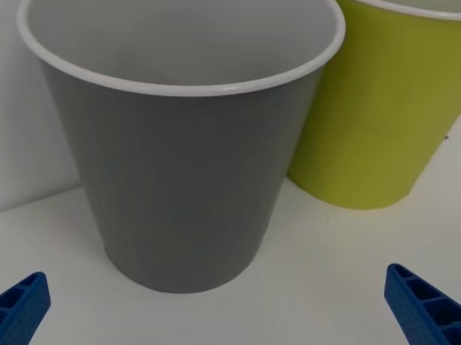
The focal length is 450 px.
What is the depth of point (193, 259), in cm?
35.7
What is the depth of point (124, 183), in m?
0.296
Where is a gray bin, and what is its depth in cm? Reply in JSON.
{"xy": [181, 111], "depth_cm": 23.4}
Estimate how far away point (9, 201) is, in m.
0.451
